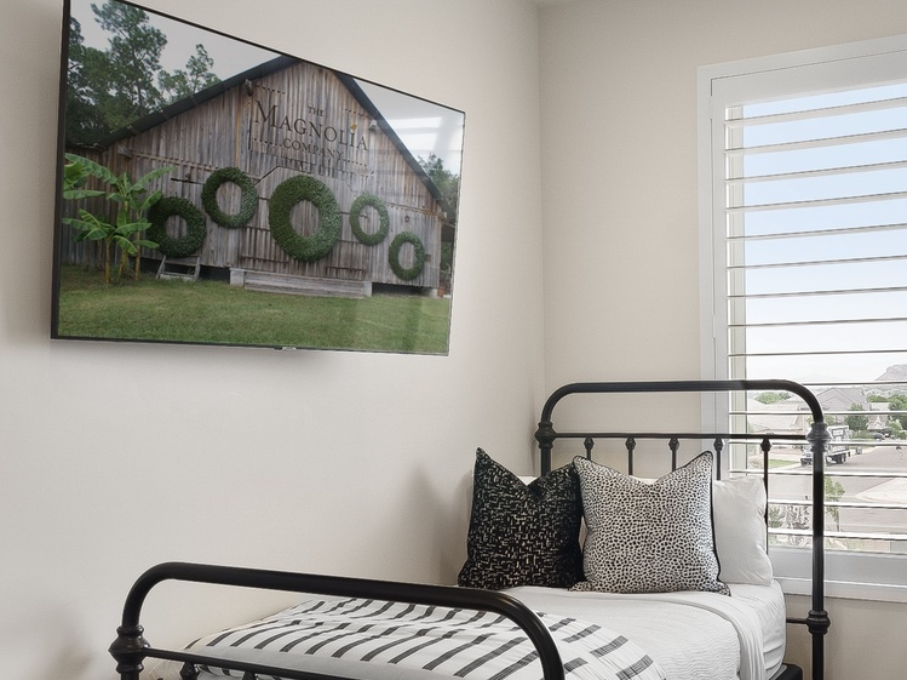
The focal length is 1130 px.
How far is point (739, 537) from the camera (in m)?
3.293
